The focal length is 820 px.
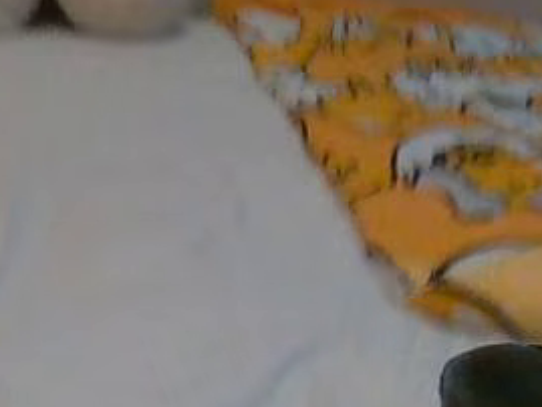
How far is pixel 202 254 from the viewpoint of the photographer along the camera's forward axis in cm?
59.5

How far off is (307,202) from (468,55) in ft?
1.938

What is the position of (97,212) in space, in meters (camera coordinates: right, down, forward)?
(-0.137, 0.007, 0.645)

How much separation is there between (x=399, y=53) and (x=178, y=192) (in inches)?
22.36

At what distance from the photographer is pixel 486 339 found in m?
0.520

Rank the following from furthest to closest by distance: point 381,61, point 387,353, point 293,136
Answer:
point 381,61 > point 293,136 > point 387,353

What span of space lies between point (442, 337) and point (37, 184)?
0.359 metres

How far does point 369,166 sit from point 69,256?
30.3 centimetres

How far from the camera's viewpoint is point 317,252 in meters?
0.614

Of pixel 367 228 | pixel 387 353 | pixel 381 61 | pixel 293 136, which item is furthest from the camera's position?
pixel 381 61

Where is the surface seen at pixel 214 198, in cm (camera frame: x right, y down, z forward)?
(-4.8, -0.3, 69.1)

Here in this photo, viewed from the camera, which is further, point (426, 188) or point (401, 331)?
point (426, 188)

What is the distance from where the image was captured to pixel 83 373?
0.440m

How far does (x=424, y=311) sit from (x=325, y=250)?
0.102 meters

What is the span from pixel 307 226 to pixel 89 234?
0.169 metres

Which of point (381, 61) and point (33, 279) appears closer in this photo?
point (33, 279)

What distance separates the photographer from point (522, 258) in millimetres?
558

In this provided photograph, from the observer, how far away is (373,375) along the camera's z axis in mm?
471

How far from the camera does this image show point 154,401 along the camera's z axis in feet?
1.392

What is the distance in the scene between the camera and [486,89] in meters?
1.026

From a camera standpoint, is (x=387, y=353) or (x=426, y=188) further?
(x=426, y=188)

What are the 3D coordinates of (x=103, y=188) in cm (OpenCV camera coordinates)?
(-14.1, -1.2, 68.9)

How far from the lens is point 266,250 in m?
0.611
